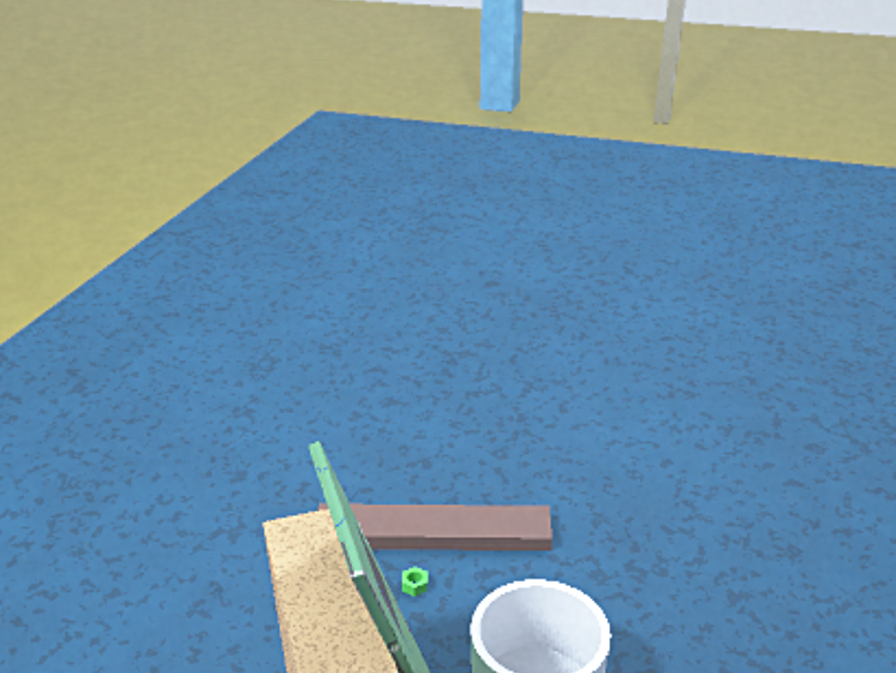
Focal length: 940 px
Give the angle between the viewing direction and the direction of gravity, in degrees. approximately 59 deg
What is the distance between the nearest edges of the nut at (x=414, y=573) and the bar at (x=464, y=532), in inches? approximately 1.0 inches
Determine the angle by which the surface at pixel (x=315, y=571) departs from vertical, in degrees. approximately 90 deg
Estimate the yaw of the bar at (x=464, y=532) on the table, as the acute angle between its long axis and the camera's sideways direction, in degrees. approximately 1 deg
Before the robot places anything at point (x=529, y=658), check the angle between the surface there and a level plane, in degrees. approximately 2 deg
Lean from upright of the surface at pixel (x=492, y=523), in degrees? approximately 90 deg
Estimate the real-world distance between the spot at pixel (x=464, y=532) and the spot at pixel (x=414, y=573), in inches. approximately 1.9 inches
